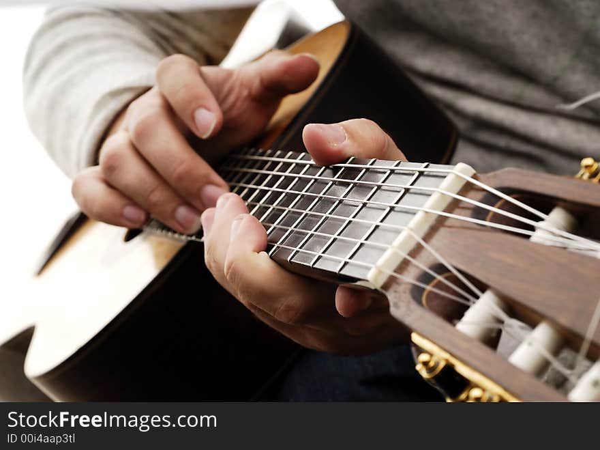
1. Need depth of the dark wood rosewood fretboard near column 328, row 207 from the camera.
The dark wood rosewood fretboard near column 328, row 207 lies at roughly 16.3 in from the camera.
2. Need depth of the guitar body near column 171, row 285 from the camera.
The guitar body near column 171, row 285 lies at roughly 21.3 in from the camera.
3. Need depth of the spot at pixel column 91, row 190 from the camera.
The spot at pixel column 91, row 190 lies at roughly 22.6 in from the camera.
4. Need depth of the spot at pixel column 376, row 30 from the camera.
The spot at pixel column 376, row 30 lies at roughly 24.6 in from the camera.
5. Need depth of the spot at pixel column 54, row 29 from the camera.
The spot at pixel column 54, row 29 lies at roughly 28.4 in from the camera.
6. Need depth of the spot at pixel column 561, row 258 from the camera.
The spot at pixel column 561, row 258 lies at roughly 13.2 in from the camera.
